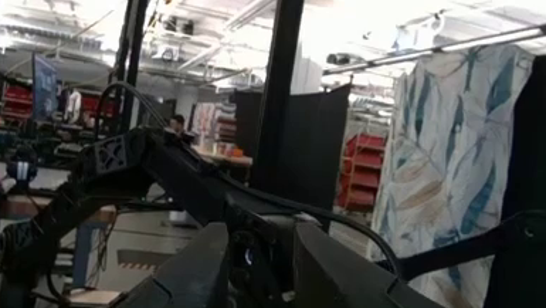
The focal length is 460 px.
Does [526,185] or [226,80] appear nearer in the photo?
[526,185]

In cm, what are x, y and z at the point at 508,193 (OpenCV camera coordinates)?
(94.2, 16.2, 195.3)

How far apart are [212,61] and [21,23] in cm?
224.8

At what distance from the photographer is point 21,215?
1513 mm

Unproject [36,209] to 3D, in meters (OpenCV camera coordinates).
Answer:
(-0.826, 0.192, 1.512)

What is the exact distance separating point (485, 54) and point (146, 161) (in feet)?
6.541

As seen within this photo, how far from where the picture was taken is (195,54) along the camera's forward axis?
17.514 ft

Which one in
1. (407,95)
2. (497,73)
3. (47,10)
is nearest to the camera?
(497,73)

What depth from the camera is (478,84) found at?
2096 millimetres

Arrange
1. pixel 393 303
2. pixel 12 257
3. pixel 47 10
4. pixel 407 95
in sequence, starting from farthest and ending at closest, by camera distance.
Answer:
1. pixel 47 10
2. pixel 407 95
3. pixel 12 257
4. pixel 393 303

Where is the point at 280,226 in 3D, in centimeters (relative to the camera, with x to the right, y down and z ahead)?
(0.4, 5.2, 33.0)

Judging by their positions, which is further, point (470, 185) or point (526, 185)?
point (470, 185)

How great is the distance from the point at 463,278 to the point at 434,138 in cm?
65.8

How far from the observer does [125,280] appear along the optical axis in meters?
3.216

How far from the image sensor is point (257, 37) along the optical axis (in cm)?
533.2

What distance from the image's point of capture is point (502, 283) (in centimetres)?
189.1

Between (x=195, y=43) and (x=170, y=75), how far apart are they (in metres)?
0.478

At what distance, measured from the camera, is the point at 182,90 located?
5.457 metres

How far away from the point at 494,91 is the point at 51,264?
74.20 inches

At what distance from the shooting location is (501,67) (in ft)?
6.572

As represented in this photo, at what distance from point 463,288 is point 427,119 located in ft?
2.677

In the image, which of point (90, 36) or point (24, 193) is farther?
point (90, 36)

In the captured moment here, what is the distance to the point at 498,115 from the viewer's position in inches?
77.68
